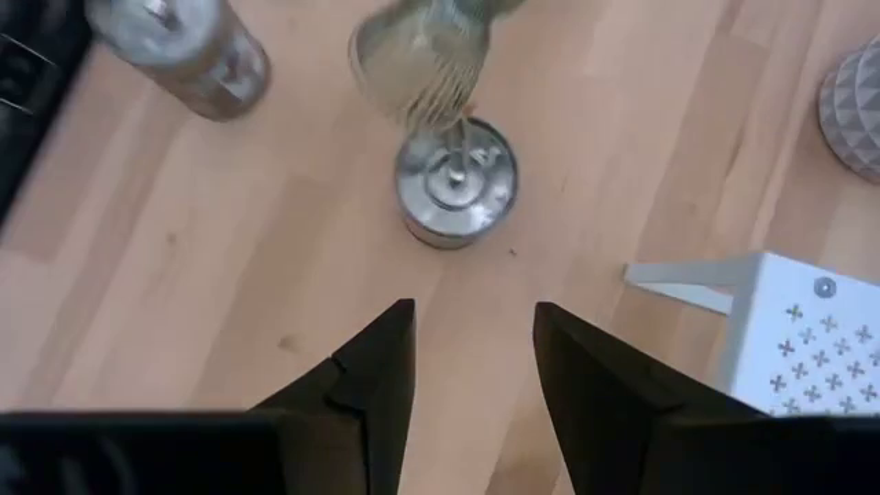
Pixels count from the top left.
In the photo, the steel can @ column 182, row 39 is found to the left of the gripper.
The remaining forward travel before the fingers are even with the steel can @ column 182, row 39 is 19.9 cm.
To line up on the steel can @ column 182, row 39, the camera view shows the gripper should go up.
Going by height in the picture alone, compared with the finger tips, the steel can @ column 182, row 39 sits higher.
